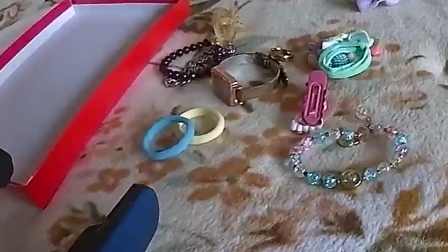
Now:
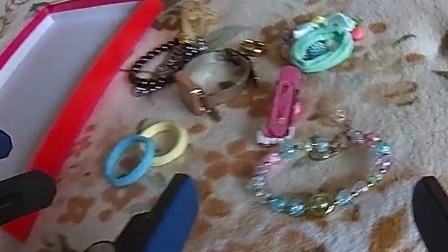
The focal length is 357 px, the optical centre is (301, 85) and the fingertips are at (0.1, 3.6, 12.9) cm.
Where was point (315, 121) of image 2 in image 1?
[340, 117]
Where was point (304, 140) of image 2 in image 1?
[333, 129]
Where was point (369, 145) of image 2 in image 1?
[388, 137]
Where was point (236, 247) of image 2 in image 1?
[276, 212]
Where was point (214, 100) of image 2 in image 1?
[247, 95]
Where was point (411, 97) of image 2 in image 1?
[421, 103]
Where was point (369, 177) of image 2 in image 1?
[390, 159]
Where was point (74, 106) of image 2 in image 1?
[101, 90]
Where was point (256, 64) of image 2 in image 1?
[285, 68]
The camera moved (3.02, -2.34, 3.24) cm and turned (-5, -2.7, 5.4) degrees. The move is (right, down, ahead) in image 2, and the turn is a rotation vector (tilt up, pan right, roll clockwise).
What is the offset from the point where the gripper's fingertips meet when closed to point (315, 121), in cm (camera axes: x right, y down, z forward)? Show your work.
Match in image 1: (340, 117)
Lens distortion: small
Corrected for the turn = (340, 117) rotated by (5, 2.7, -5.4) degrees = (358, 81)
Disparity in x = 358 - 315 = 43 px
Pixels from centre = 358 - 301 = 57 px
Depth = (focal length * move right - pixels from centre * move ahead) / disparity = (357 * 3.02 - 57 * 3.24) / 43 = (1078.14 - 184.68) / 43 = 893.46 / 43 = 20.8 cm
Right of the camera = (x - centre x) * depth / focal length = (315 - 301) * 20.8 / 357 = 0.8 cm
Down from the camera = (y - centre y) * depth / focal length = (121 - 85) * 20.8 / 357 = 2.1 cm
Offset = (right, down, depth) - fingertips = (0.8, 2.1, 20.8) - (0.1, 3.6, 12.9) = (0.7, -1.5, 7.9) cm
Between the fingers? no
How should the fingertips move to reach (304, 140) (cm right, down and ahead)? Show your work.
Match in image 1: (333, 129)
Lens distortion: small
Corrected for the turn = (333, 129) rotated by (5, 2.7, -5.4) degrees = (352, 94)
Disparity in x = 352 - 304 = 48 px
Pixels from centre = 352 - 301 = 51 px
Depth = (focal length * move right - pixels from centre * move ahead) / disparity = (357 * 3.02 - 51 * 3.24) / 48 = (1078.14 - 165.24) / 48 = 912.9 / 48 = 19.0 cm
Right of the camera = (x - centre x) * depth / focal length = (304 - 301) * 19.0 / 357 = 0.2 cm
Down from the camera = (y - centre y) * depth / focal length = (140 - 85) * 19.0 / 357 = 2.9 cm
Offset = (right, down, depth) - fingertips = (0.2, 2.9, 19.0) - (0.1, 3.6, 12.9) = (0.1, -0.7, 6.1) cm
Between the fingers? no
